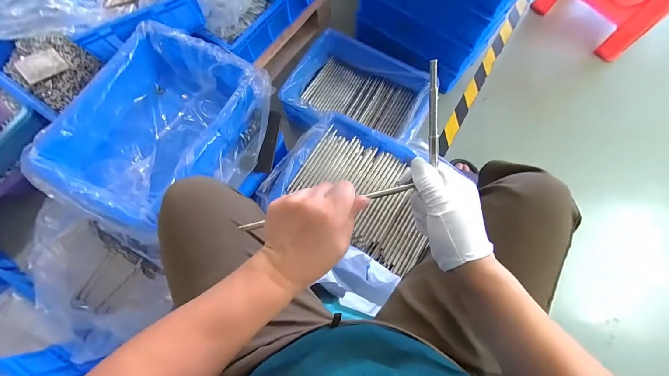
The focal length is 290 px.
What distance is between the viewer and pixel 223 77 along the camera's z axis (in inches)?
28.26

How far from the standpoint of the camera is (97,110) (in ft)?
2.120

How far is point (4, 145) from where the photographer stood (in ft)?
2.535

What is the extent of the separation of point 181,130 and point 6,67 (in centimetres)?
60.7

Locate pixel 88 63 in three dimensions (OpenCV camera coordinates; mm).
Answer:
(-750, -379, 890)

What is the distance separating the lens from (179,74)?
74.8 centimetres

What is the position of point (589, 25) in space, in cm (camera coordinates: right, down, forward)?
(95.5, -60.8, 109.3)

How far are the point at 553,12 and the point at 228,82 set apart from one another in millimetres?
1286

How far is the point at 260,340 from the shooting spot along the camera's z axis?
400 millimetres

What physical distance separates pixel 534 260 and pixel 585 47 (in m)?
1.213

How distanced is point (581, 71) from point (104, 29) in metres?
1.607

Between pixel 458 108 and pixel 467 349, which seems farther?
pixel 458 108

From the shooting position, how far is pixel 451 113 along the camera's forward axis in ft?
3.345

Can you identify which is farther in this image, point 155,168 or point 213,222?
point 155,168

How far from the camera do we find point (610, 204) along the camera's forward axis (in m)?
1.379

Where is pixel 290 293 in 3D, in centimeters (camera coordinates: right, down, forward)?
(-4.3, 10.5, 29.1)

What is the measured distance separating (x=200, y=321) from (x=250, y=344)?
154mm

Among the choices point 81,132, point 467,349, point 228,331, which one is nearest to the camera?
point 228,331

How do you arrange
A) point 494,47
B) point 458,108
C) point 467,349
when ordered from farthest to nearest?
1. point 494,47
2. point 458,108
3. point 467,349

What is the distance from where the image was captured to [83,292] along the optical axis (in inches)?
27.94

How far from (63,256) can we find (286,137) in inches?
26.64

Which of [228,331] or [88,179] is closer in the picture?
[228,331]

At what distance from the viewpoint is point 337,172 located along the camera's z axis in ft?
2.393
